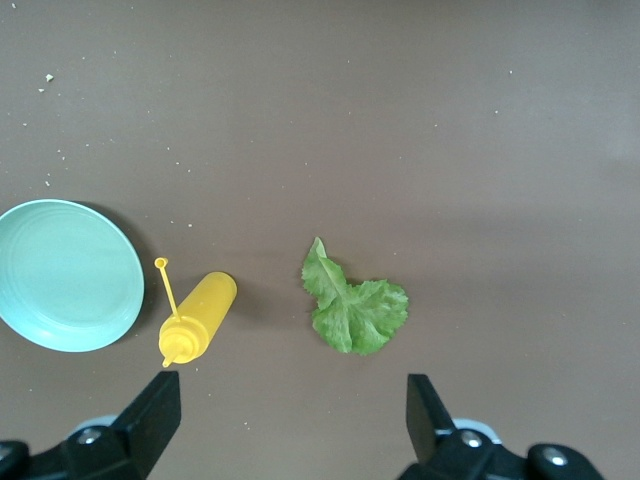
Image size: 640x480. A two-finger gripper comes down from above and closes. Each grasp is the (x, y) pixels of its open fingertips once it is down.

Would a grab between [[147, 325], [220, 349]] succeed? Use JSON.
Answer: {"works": true}

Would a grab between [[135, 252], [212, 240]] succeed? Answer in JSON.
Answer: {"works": false, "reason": "off_balance"}

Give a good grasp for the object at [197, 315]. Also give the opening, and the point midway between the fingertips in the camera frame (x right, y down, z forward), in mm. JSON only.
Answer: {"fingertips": [[148, 343], [226, 329]], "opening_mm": 79, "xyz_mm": [-131, 92, 373]}

